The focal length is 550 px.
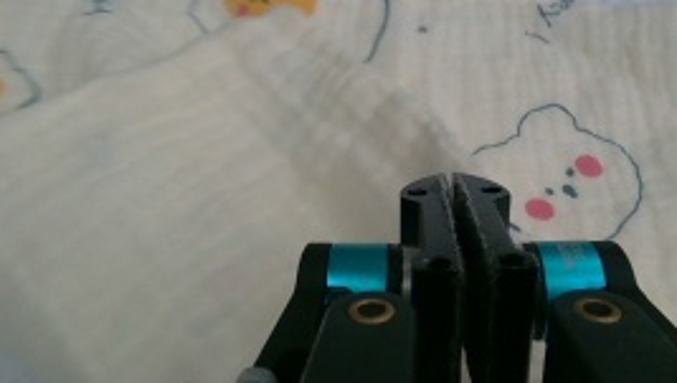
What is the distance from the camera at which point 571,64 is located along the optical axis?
0.605 ft

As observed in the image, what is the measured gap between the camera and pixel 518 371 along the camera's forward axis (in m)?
0.078

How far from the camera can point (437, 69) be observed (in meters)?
0.187

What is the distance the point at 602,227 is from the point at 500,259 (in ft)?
0.288

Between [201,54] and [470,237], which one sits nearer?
[470,237]

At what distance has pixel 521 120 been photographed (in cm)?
17.3

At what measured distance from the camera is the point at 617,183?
0.514 feet

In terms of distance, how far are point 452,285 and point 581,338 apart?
1.9cm

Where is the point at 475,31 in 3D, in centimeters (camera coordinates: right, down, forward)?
(5.0, -5.8, 19.7)

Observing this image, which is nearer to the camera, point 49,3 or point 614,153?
point 614,153

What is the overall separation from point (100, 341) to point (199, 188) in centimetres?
4.6

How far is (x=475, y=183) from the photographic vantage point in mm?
105

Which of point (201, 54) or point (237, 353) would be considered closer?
point (237, 353)

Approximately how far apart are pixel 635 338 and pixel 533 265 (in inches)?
0.66

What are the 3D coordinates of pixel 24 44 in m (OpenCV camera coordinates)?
(-0.107, -0.050, 0.200)

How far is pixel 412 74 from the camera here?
18.6 cm

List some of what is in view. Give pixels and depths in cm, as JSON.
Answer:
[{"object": "cloth", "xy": [171, 191], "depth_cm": 14.5}]

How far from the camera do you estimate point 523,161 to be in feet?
0.538
